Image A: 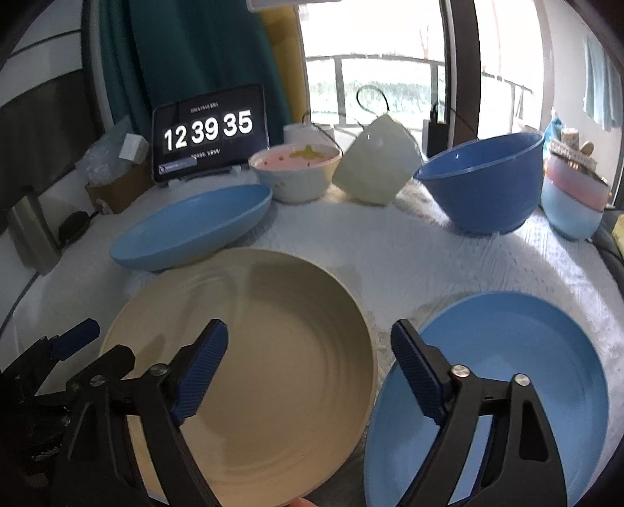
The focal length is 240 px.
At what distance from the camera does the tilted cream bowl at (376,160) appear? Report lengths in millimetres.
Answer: 227 mm
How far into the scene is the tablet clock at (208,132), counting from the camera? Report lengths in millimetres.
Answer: 396 mm
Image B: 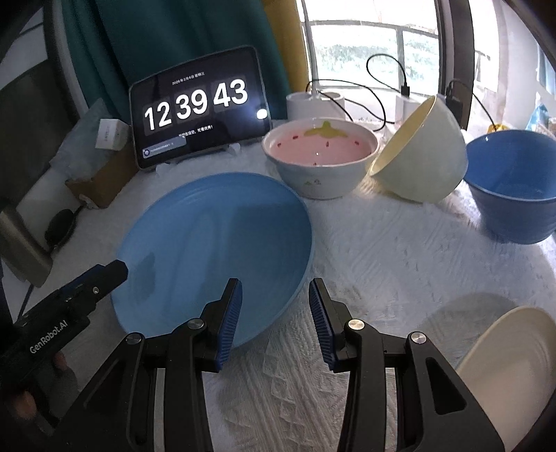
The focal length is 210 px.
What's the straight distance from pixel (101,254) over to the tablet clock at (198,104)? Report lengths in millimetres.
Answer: 275 mm
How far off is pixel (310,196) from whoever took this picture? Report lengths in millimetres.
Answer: 211 mm
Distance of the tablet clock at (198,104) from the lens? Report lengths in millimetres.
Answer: 298 mm
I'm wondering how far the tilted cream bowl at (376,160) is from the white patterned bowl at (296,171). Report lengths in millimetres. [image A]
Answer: 88 mm
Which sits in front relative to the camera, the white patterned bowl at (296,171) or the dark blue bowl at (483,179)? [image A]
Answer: the dark blue bowl
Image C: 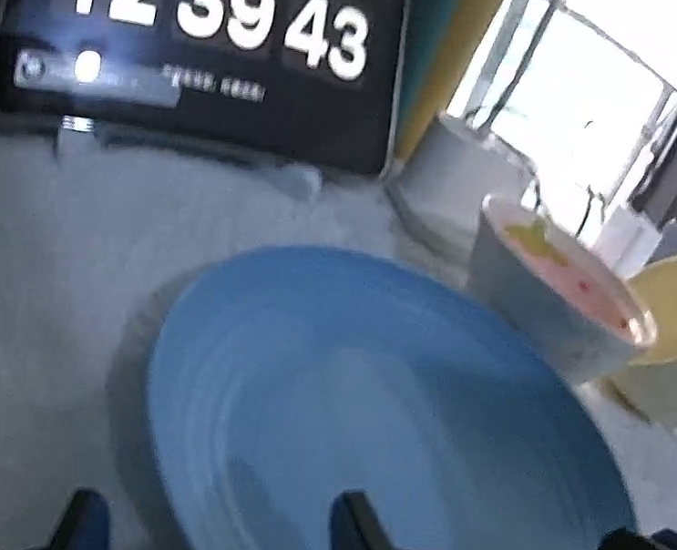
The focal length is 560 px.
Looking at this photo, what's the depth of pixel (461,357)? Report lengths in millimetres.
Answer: 206 mm
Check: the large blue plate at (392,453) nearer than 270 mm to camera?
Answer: yes
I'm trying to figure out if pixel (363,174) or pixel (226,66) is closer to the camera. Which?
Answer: pixel (226,66)
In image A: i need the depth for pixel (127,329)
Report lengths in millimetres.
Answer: 148 mm
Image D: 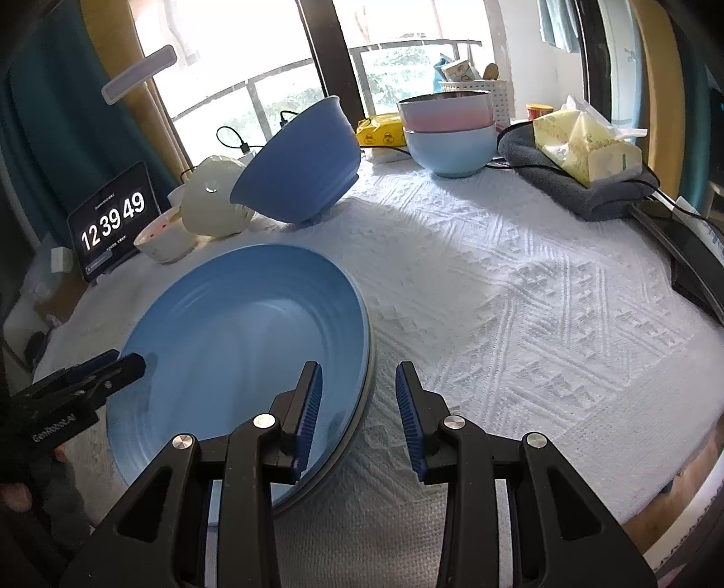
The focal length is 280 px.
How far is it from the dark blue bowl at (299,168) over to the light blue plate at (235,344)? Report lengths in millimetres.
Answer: 159 mm
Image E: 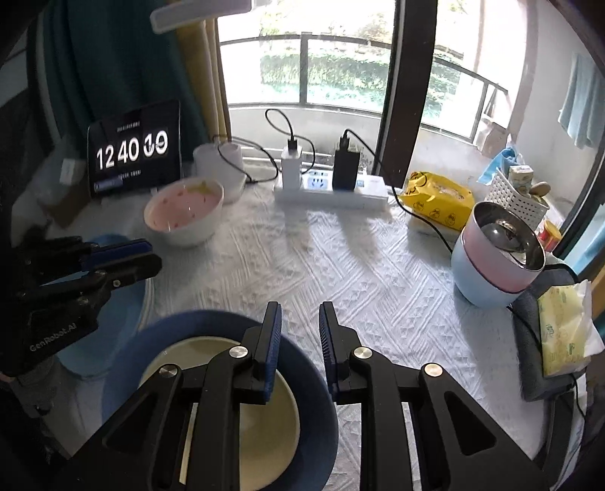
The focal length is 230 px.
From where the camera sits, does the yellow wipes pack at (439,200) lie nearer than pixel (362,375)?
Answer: no
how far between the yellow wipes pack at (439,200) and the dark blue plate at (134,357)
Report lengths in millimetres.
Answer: 402 mm
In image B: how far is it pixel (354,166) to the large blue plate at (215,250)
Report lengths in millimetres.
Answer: 140 mm
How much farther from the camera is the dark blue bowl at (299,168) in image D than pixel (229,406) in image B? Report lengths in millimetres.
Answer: 124 mm
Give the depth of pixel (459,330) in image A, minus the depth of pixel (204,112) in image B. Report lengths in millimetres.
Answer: -176 mm
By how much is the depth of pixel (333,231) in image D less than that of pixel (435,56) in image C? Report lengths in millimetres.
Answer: 115 mm
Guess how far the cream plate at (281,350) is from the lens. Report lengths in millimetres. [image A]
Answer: 154 mm
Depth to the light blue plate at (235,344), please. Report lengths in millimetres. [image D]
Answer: 179 mm
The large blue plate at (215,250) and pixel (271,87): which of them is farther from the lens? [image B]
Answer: pixel (271,87)
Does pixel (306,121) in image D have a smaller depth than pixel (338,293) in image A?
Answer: no
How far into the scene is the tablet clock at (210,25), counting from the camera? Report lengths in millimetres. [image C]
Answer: 293 mm
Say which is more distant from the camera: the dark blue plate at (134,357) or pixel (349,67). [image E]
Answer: pixel (349,67)
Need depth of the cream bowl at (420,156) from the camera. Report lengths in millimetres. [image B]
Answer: 136 mm
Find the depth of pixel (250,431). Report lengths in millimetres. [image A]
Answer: 110 mm
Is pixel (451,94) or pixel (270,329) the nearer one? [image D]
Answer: pixel (270,329)
